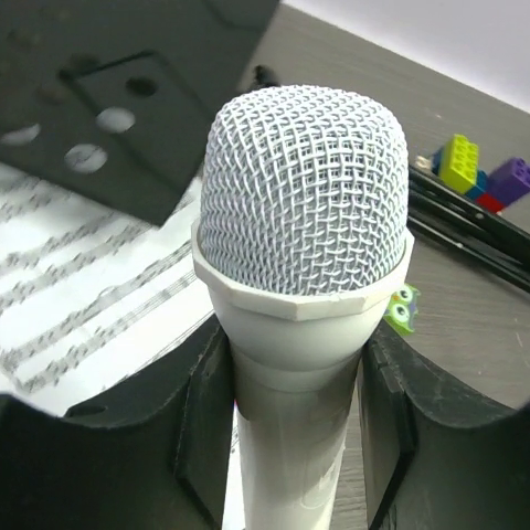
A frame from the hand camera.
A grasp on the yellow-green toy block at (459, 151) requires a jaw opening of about 39 millimetres.
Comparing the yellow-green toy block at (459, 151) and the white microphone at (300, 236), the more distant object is the yellow-green toy block.
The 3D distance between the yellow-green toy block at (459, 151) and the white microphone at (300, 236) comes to 466 millimetres.
